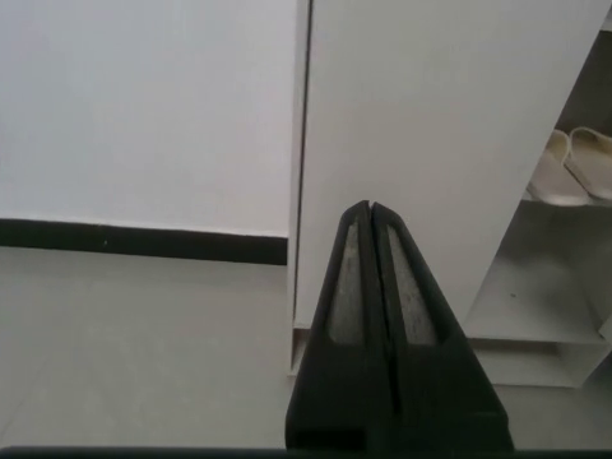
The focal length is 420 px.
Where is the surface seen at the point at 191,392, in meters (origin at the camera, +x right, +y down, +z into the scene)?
(-0.146, 0.209, 0.547)

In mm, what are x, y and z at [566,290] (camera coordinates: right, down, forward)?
(362, 84, 556)

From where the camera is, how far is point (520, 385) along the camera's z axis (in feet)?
1.878

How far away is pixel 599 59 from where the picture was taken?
0.492m

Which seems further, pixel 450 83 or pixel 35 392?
pixel 35 392

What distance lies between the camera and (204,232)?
679mm

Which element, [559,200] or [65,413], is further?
[65,413]

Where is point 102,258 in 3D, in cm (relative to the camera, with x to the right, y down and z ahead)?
(-33.1, 4.7, 70.7)

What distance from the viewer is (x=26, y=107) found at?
57.3 centimetres

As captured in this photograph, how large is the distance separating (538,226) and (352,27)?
51.3cm

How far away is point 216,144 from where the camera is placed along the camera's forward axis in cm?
58.8

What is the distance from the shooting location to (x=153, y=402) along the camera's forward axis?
1.755 ft

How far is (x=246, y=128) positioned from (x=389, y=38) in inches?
12.64

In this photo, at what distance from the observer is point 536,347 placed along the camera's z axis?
606mm

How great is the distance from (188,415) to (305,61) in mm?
441

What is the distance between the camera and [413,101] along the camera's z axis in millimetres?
307

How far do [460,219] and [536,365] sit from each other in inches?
13.73

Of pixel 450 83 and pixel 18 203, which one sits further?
pixel 18 203

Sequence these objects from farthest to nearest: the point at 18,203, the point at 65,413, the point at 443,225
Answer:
1. the point at 18,203
2. the point at 65,413
3. the point at 443,225

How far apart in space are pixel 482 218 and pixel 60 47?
52.2 centimetres

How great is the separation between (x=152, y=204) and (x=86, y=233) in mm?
128

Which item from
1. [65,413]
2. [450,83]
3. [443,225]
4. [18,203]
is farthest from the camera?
[18,203]

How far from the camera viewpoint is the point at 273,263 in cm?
70.6
